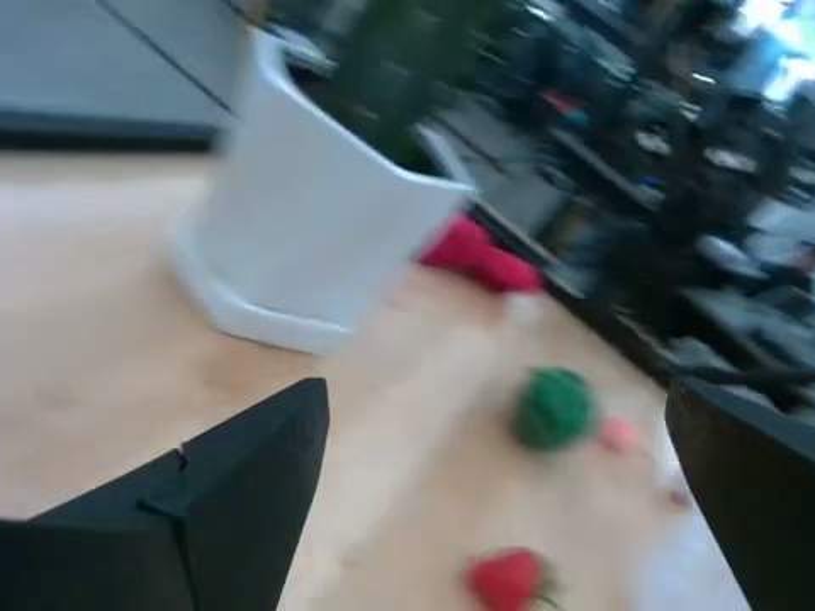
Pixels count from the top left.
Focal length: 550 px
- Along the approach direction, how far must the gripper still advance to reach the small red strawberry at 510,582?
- Around 11.2 cm
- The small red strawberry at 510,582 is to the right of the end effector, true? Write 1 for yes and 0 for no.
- 1
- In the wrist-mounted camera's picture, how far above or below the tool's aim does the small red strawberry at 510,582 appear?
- Down 16.4 cm
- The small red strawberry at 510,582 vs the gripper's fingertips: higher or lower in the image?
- Lower
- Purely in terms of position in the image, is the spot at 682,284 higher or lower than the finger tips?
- Higher
